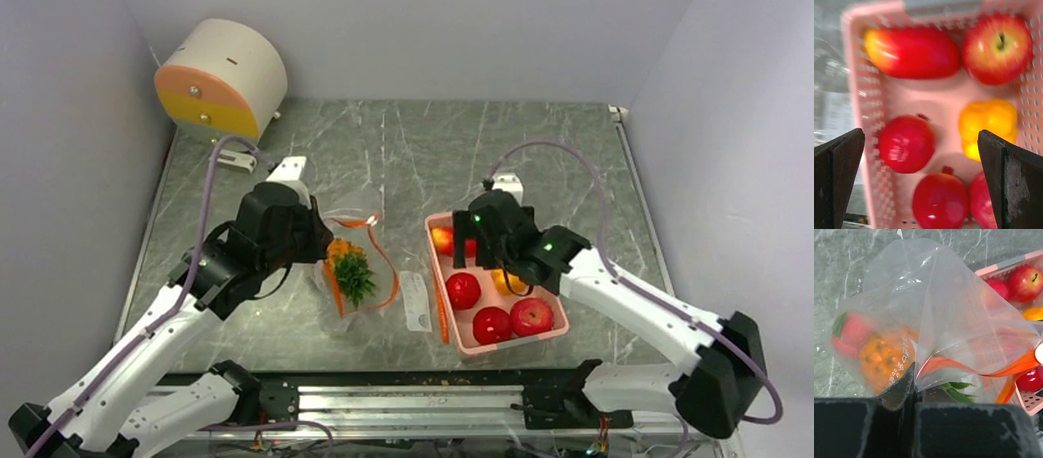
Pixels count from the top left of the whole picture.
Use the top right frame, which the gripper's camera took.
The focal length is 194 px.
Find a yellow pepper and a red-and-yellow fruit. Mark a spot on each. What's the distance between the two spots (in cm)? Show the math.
Yellow pepper: at (988, 123), depth ~ 19.8 cm
Red-and-yellow fruit: at (914, 51), depth ~ 21.6 cm
Offset in the image plane ~ 11.0 cm
Depth offset = 21.6 - 19.8 = 1.8 cm
Total distance = sqrt(offset in the image plane**2 + depth offset**2) = sqrt(11.0**2 + 1.8**2) = 11.1 cm
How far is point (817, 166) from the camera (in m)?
0.09
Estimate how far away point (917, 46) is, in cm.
21.6
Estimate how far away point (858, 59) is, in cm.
21.0
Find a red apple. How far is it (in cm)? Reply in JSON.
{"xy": [997, 48], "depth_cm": 20.0}
